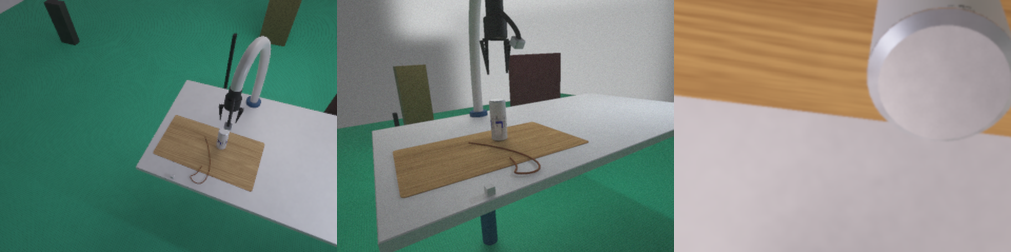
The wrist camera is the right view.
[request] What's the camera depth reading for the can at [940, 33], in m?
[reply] 0.164
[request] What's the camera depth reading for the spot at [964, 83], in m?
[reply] 0.173
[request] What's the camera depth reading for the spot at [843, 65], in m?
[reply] 0.329
